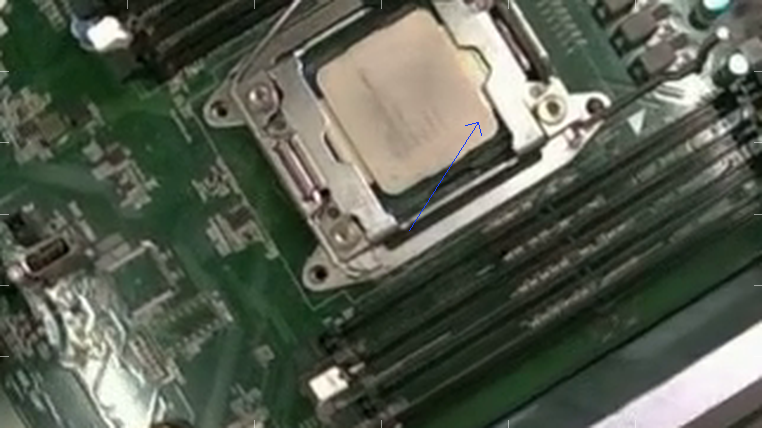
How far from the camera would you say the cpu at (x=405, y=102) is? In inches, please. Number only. 10.4
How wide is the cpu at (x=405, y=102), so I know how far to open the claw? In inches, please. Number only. 1.7
